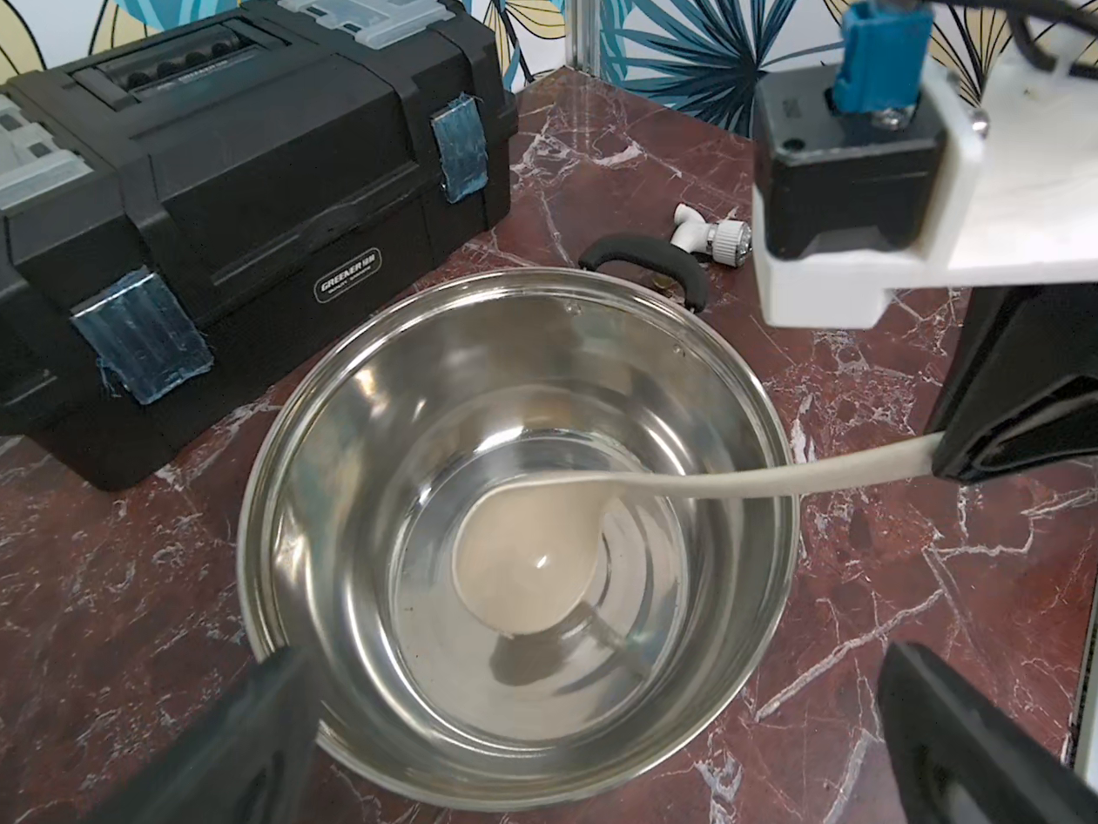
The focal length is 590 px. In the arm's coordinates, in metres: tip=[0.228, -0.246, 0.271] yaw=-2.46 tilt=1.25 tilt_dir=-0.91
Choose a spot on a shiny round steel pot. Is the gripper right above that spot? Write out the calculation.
Shiny round steel pot: at (520, 372)
Going straight down, the gripper lands at: (580, 813)
Error right in the picture ≈ -0.043 m
Error up in the picture ≈ 0.233 m
Picture right, in the arm's axes = (cos(yaw), sin(yaw)) = (cos(-2.46), sin(-2.46)) = (-0.777, -0.630)
Picture up, in the arm's axes = (-sin(yaw), cos(yaw)) = (0.630, -0.777)
Move = error right × picture right + error up × picture up = -0.043 × (-0.777, -0.630) + 0.233 × (0.630, -0.777) = (0.180, -0.154) m
Goal = tip + move = (0.228, -0.246) + (0.180, -0.154) = (0.408, -0.400) m
Distance to move = √(0.180² + (-0.154)²) = 0.237 m
Lined up (within 0.02 m)? 0.237 ≥ 0.02, so no
